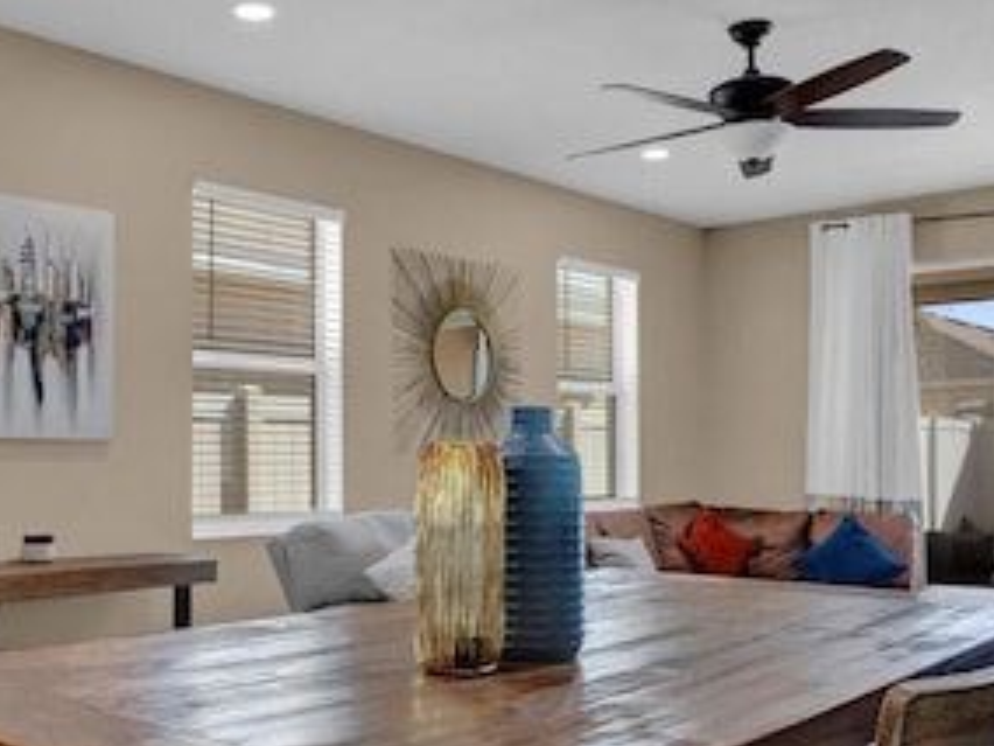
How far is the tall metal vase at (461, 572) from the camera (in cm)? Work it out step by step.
Edges: (461, 439), (461, 676)
Real size: about 30.6 cm
Size in pixels = 676 - 439 = 237 px
Focal length: about 1170 px
Depth = focal length * real size / size in pixels = 1170 * 30.6 / 237 = 151.1 cm
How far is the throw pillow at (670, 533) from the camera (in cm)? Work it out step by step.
Edges: (673, 502), (673, 571)
Real size: about 36.3 cm
Size in pixels = 571 - 502 = 69 px
Depth = focal length * real size / size in pixels = 1170 * 36.3 / 69 = 615.5 cm
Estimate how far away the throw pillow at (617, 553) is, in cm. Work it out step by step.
Edges: (586, 551), (651, 555)
Real size: about 29.4 cm
Size in pixels = sqrt((651 - 586)^2 + (555 - 551)^2) = 65 px
Depth = focal length * real size / size in pixels = 1170 * 29.4 / 65 = 529.2 cm
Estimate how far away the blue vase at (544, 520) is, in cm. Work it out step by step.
Edges: (542, 405), (544, 664)
Real size: about 35.5 cm
Size in pixels = sqrt((544 - 542)^2 + (664 - 405)^2) = 259 px
Depth = focal length * real size / size in pixels = 1170 * 35.5 / 259 = 160.4 cm
